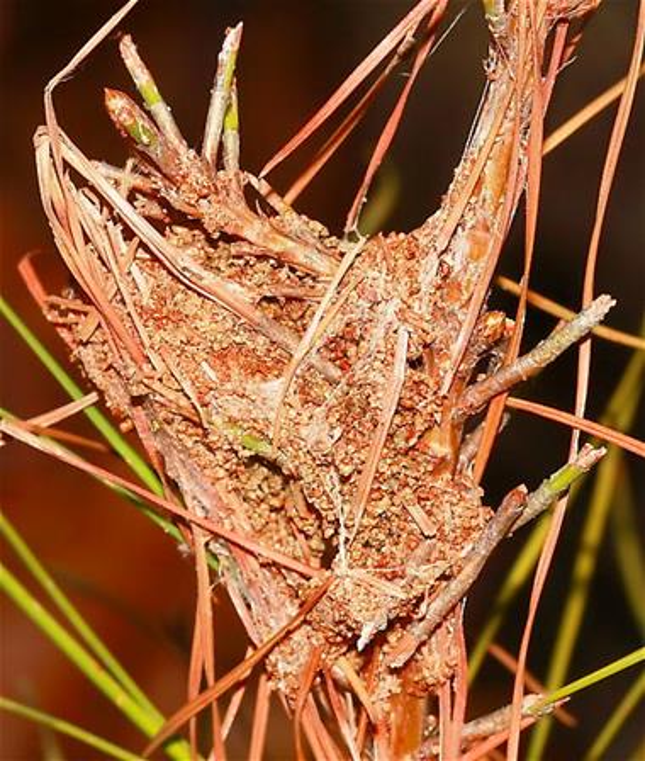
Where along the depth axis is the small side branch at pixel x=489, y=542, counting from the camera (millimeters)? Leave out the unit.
240
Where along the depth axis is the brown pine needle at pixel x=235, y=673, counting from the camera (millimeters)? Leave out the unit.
247
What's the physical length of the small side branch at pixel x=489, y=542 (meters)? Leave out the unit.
0.038
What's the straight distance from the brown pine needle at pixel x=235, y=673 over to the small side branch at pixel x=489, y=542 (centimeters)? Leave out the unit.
3.9
